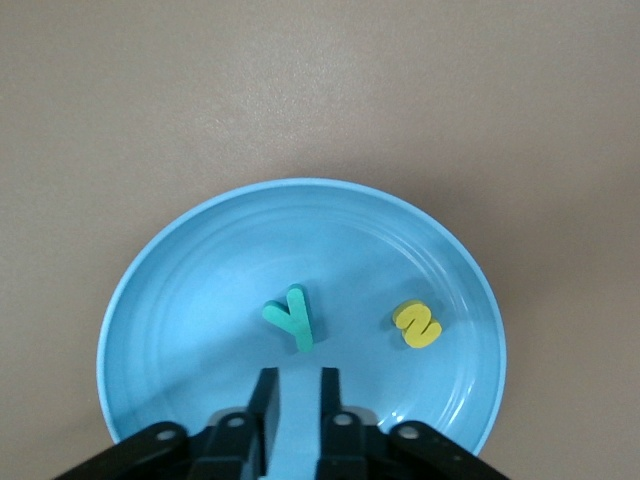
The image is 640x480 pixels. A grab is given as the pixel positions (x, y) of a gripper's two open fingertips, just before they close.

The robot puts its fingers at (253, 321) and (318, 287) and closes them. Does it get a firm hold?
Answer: Yes

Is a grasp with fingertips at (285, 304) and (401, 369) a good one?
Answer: No

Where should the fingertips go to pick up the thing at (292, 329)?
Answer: [[230, 284], [351, 351]]

